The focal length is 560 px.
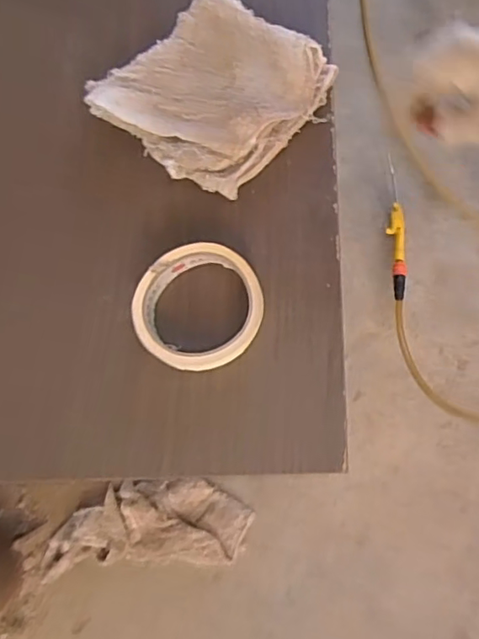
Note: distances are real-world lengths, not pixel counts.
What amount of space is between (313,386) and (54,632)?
84.1 cm

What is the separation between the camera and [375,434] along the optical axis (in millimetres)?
1032

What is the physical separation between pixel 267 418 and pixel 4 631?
0.851 metres

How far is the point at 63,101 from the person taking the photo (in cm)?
48.8

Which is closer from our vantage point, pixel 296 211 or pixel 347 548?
pixel 296 211

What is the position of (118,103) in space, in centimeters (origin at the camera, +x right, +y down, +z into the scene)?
(-9.9, -18.3, 46.2)

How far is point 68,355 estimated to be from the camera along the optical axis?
454 millimetres

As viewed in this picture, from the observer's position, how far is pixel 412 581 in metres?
0.976

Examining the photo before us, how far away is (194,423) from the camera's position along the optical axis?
433 millimetres

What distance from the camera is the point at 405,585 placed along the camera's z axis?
97.6 cm

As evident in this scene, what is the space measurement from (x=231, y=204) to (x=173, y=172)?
53 millimetres

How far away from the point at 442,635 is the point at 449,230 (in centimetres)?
70.0

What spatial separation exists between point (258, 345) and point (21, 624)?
85.0cm

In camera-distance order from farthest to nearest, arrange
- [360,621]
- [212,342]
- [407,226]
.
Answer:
[407,226]
[360,621]
[212,342]

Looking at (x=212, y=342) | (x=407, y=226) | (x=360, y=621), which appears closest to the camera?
(x=212, y=342)

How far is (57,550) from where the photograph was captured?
3.506 ft

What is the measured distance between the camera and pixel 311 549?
3.334 ft

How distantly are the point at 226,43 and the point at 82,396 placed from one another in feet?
1.028

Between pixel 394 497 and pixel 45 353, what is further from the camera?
pixel 394 497

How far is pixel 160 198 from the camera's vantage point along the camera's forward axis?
472 millimetres

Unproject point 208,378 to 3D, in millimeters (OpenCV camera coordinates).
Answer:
(-20, 40, 438)

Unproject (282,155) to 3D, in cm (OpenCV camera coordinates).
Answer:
(3.7, -14.1, 45.6)

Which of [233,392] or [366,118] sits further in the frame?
[366,118]
